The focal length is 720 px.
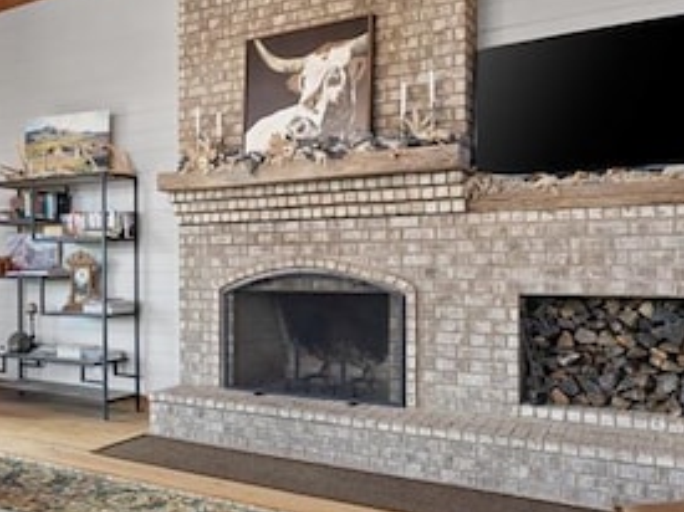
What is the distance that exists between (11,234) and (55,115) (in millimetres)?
1214

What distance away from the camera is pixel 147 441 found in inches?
183

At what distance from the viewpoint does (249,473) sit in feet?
13.3

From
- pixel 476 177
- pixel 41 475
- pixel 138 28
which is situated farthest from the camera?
pixel 138 28

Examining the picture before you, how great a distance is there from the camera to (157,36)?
5718 mm

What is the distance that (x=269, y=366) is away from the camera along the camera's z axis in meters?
5.11

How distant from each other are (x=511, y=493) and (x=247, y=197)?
2360mm

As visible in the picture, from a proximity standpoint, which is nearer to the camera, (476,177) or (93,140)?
(476,177)

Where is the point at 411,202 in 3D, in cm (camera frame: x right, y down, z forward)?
(37, -31, 452)

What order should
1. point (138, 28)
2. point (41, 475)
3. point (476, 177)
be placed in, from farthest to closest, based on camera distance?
point (138, 28), point (476, 177), point (41, 475)

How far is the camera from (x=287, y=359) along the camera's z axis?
16.8 feet

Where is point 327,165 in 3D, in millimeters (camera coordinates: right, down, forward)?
(-121, -552, 4530)

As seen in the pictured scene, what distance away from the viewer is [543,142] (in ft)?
14.7

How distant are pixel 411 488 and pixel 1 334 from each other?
4.22 m

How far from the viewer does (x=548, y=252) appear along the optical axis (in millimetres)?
4364

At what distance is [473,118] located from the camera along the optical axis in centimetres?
461

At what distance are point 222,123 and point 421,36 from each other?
4.76 feet

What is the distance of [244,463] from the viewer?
4.26 m

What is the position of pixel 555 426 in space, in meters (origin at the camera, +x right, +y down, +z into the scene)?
(1.07, 0.90, 4.17)

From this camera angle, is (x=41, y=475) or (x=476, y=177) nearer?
(x=41, y=475)

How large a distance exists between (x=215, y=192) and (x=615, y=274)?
2.42 metres

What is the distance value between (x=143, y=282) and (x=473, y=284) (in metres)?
2.67

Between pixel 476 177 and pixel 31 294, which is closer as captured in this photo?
pixel 476 177
